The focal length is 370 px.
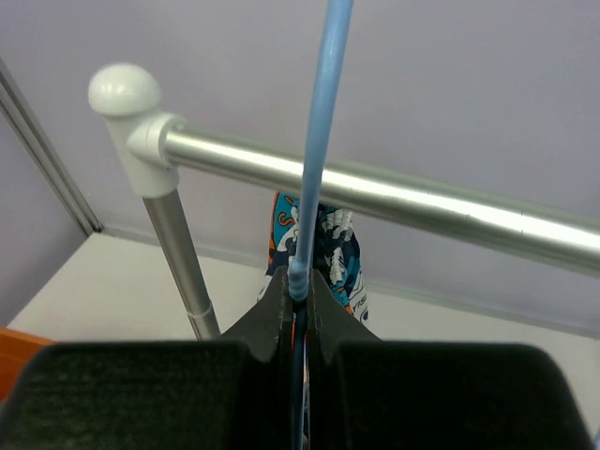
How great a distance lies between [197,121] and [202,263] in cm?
30.4

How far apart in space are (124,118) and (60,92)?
0.535 metres

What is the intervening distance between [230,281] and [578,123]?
0.579 meters

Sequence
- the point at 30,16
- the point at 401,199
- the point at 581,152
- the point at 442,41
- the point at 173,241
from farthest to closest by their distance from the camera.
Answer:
the point at 30,16 > the point at 581,152 > the point at 442,41 > the point at 173,241 > the point at 401,199

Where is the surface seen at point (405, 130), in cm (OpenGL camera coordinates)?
(12.8, 12.3, -46.0)

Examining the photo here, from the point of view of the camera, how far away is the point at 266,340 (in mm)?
77

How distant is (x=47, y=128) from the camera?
0.642 m

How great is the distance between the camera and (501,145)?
43.8cm

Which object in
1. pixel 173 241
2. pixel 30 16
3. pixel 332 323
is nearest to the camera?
pixel 332 323

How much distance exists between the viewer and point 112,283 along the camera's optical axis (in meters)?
0.705

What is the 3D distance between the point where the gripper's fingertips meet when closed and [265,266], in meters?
0.582

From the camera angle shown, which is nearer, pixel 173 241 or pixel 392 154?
pixel 173 241

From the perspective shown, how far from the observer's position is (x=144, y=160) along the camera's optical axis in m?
0.176

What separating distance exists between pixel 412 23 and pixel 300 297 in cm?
37.0

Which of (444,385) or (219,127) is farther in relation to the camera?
(219,127)

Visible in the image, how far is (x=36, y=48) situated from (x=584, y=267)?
2.236 ft

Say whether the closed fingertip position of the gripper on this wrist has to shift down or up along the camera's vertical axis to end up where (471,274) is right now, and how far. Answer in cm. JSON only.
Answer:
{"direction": "down", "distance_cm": 5.6}

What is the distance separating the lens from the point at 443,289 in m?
0.656

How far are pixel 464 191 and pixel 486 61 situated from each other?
1.068ft

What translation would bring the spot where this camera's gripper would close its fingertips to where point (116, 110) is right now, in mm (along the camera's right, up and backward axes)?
(-79, 71, -9)

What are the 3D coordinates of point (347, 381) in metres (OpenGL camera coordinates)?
(0.004, -0.013, -0.032)

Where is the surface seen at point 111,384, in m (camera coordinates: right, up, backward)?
(-0.017, -0.013, -0.031)

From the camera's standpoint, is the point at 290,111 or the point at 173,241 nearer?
the point at 173,241

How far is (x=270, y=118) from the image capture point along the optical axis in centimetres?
50.1

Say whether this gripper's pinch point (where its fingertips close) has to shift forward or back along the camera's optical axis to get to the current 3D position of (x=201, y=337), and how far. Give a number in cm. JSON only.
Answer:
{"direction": "forward", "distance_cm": 17.2}

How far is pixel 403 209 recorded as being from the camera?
13.6 centimetres

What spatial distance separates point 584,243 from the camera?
0.115 meters
